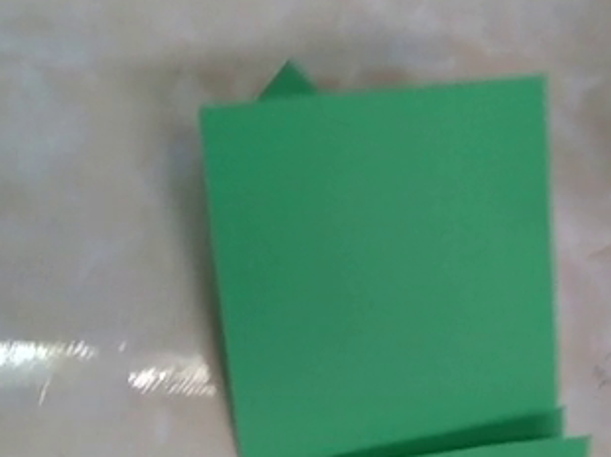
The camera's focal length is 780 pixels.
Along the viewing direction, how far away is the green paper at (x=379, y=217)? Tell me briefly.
The depth of the green paper at (x=379, y=217) is 19.3 cm.
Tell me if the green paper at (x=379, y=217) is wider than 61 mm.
Yep
